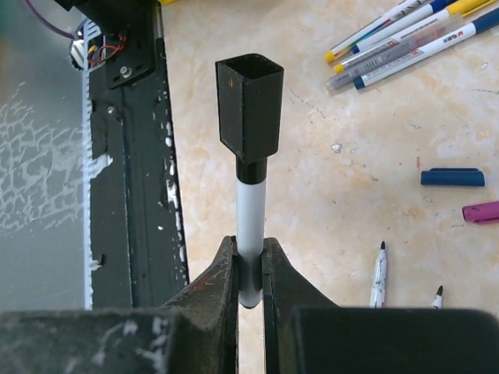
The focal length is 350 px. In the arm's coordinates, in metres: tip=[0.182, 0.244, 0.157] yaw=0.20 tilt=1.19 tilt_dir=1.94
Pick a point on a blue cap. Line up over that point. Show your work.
Blue cap: at (470, 177)
Going straight down, the gripper lands at: (325, 269)
Gap right in the image ≈ 0.110 m
Gap up in the image ≈ 0.061 m
Image right, in the arm's axes = (cos(yaw), sin(yaw)) = (cos(0.20), sin(0.20)) = (0.980, 0.199)
Image up, in the arm's axes = (-sin(yaw), cos(yaw)) = (-0.199, 0.980)
Move = gap right × image right + gap up × image up = 0.110 × (0.980, 0.199) + 0.061 × (-0.199, 0.980) = (0.096, 0.082) m
Goal = tip + move = (0.182, 0.244) + (0.096, 0.082) = (0.278, 0.326) m
Distance to move = √(0.096² + 0.082²) = 0.126 m
Lined up to begin with (within 0.02 m)? 0.126 ≥ 0.02, so no
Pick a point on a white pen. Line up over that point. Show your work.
White pen: at (380, 280)
Going straight down, the gripper lands at: (325, 269)
Gap right in the image ≈ 0.042 m
Gap up in the image ≈ -0.010 m
Image right, in the arm's axes = (cos(yaw), sin(yaw)) = (cos(0.20), sin(0.20)) = (0.980, 0.199)
Image up, in the arm's axes = (-sin(yaw), cos(yaw)) = (-0.199, 0.980)
Move = gap right × image right + gap up × image up = 0.042 × (0.980, 0.199) + (-0.010) × (-0.199, 0.980) = (0.043, -0.001) m
Goal = tip + move = (0.182, 0.244) + (0.043, -0.001) = (0.225, 0.243) m
Distance to move = √(0.043² + (-0.001)²) = 0.043 m
Lined up to begin with (within 0.02 m)? 0.043 ≥ 0.02, so no
